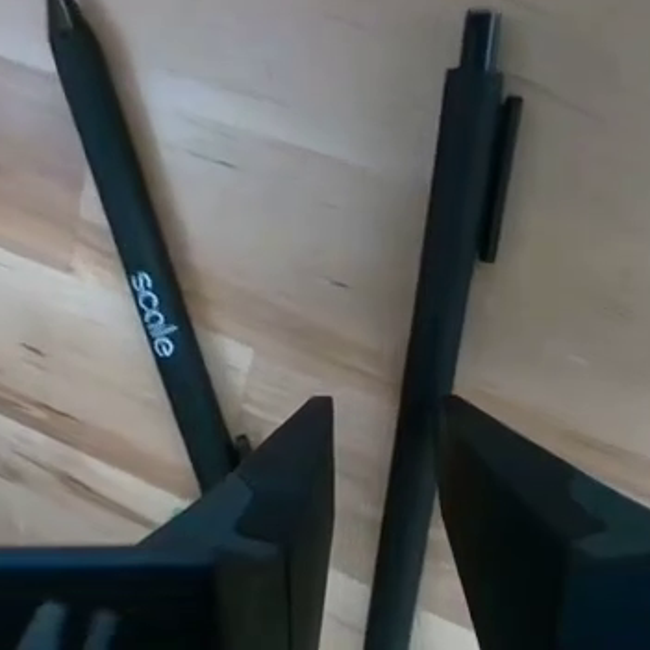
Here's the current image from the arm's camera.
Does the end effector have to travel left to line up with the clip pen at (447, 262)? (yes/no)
no

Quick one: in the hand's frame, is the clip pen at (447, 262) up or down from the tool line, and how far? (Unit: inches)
The vertical component of the clip pen at (447, 262)'s offset from the gripper axis, in the wrist image, is 1.0 inches up.

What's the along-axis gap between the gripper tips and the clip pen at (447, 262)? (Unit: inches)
The axial distance from the jaws to the clip pen at (447, 262) is 0.5 inches.

